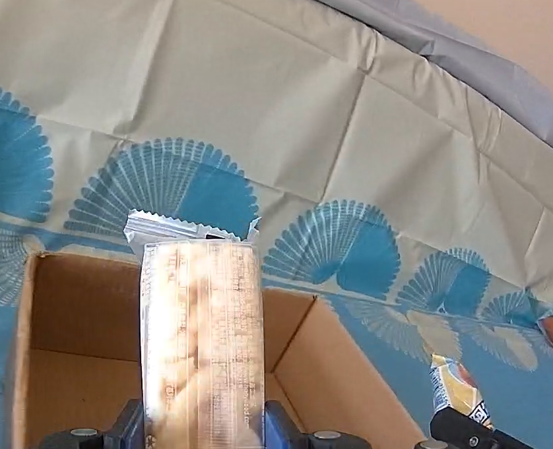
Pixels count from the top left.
> What's the z-distance of the point at (453,150) from the camera? [metres] Format: JSON
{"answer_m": 0.856}
> What's the z-distance of the point at (67,281) from the camera? [metres] Format: JSON
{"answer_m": 0.365}
> What's the z-distance of the point at (230,32) from the camera? [metres] Format: JSON
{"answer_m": 0.622}
> What's the z-distance of the point at (492,405) from the camera? [metres] Format: JSON
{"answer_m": 0.707}
> What's the z-distance of the point at (414,108) from the camera? [metres] Format: JSON
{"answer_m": 0.795}
